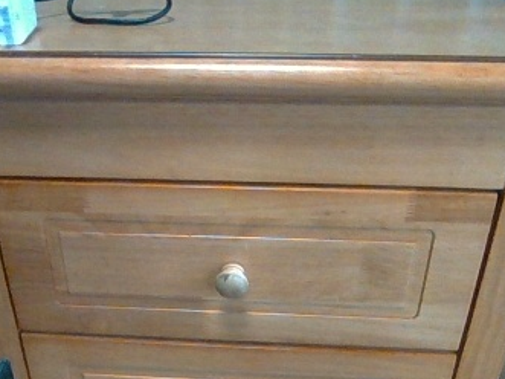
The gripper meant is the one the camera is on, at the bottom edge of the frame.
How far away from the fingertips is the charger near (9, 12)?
0.362 meters.
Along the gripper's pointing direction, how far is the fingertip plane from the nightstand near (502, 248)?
0.304 meters.
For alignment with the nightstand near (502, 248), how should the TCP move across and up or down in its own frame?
Right: 0.208 meters, down: 0.158 meters.
